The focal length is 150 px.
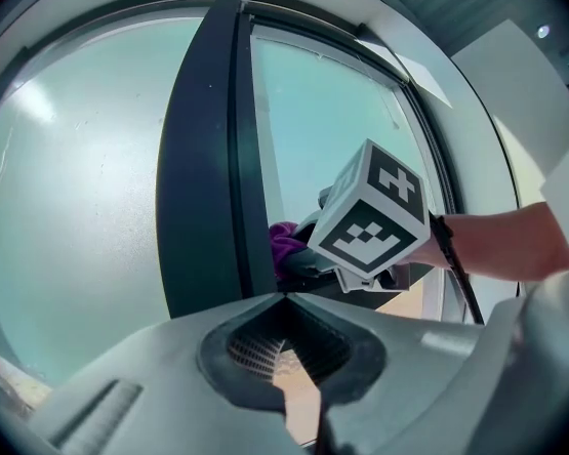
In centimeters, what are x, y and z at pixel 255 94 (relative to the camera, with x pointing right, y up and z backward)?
(-7.0, 31.8, -29.4)

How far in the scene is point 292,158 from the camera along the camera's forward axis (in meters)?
0.313

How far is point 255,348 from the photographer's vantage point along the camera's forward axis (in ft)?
0.247

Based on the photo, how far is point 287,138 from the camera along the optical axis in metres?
0.313

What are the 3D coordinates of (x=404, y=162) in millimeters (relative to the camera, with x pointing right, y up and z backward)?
(475, 253, -488)

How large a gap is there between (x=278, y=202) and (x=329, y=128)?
0.266 m

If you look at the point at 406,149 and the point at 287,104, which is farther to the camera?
the point at 406,149

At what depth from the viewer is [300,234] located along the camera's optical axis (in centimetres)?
23.6

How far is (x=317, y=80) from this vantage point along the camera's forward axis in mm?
373

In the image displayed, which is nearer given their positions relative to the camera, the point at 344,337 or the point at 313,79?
the point at 344,337

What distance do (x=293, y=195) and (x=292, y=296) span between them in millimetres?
234

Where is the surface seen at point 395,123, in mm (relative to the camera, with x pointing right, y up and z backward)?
(484, 449, -501)

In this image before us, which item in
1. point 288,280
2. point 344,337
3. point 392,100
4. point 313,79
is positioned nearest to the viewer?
point 344,337

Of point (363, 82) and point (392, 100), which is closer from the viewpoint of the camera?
point (363, 82)

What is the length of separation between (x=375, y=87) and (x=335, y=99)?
387 mm

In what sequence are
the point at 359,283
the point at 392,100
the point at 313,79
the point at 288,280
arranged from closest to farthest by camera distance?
1. the point at 359,283
2. the point at 288,280
3. the point at 313,79
4. the point at 392,100

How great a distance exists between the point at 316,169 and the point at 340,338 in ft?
1.082

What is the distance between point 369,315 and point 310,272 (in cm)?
12.2

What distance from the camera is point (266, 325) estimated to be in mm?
85

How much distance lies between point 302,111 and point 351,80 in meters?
0.374

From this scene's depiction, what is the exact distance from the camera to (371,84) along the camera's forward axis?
49.3cm

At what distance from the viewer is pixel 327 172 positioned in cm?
34.1

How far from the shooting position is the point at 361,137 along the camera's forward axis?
15.92 inches
